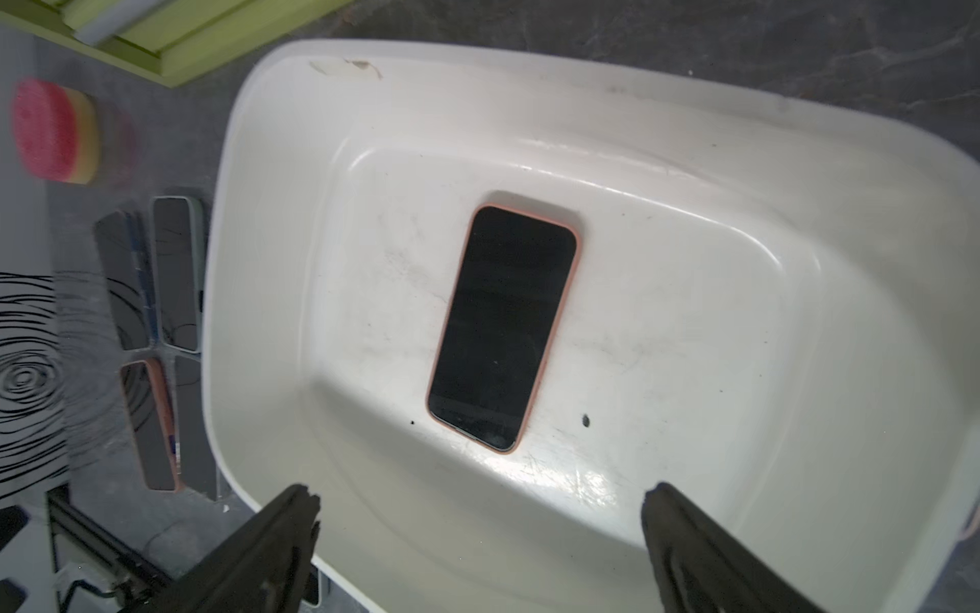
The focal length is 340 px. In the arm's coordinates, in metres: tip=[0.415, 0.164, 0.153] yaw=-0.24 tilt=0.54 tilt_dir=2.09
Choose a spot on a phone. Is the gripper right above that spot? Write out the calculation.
Phone: at (518, 262)
Spot straight below the gripper: (563, 371)
Offset right in the picture ~ -0.027 m
Offset up in the picture ~ 0.065 m
Picture right, in the arm's axes = (cos(yaw), sin(yaw)) = (cos(-0.24), sin(-0.24)) = (0.971, -0.238)
Picture up, in the arm's axes = (-sin(yaw), cos(yaw)) = (0.238, 0.971)
Move = offset right * picture right + offset up * picture up = -0.027 * (0.971, -0.238) + 0.065 * (0.238, 0.971) = (-0.011, 0.070) m
New position = tip + move = (0.415, 0.164) + (-0.011, 0.070) = (0.404, 0.234) m
Length of the move = sqrt((-0.011)**2 + 0.070**2) = 0.071 m
Lined up (within 0.02 m)? 0.071 >= 0.02, so no
